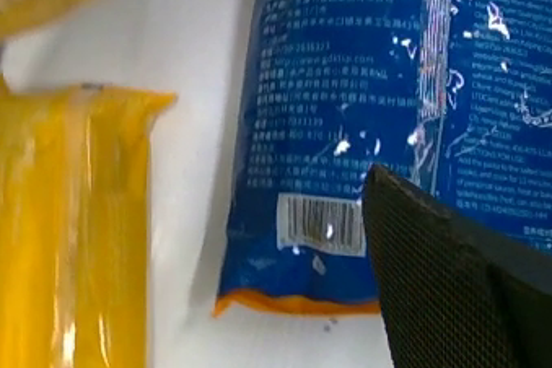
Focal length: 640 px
<question>If the image gets a direction arrow showing which way the long yellow pack at (69, 246) must move to reach the gripper, does it point right or left?</question>
<answer>Right.</answer>
<question>Which side of the image has the long yellow pack at (69, 246) in it, right or left?</question>
<answer>Left.</answer>
<question>Between saying the blue-and-orange bag at (433, 67) is on the photo's right and saying it is on the photo's left, which is the mistake, the first or the second?</question>
<answer>The second.</answer>
